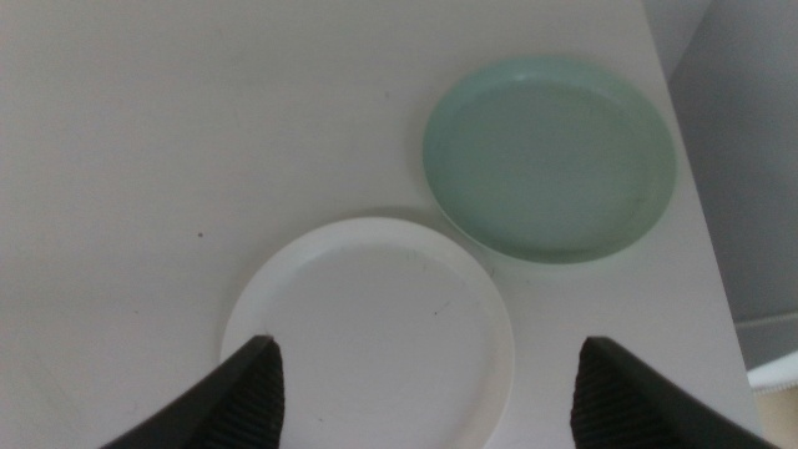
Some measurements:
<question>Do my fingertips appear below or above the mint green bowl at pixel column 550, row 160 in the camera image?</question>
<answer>Below.</answer>
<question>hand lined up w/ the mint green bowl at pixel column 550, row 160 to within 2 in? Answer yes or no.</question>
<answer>no</answer>
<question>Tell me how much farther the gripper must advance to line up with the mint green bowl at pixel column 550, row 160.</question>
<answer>Roughly 12.9 in.</answer>
